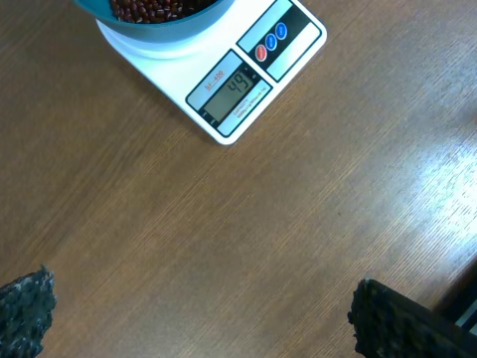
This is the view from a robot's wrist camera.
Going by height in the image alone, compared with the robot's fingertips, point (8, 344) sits lower.
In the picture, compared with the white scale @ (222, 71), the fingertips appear lower.
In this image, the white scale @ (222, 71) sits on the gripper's right.
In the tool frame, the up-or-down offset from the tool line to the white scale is 30 mm up.
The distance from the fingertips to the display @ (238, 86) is 249 mm.
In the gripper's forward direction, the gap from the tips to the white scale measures 252 mm.
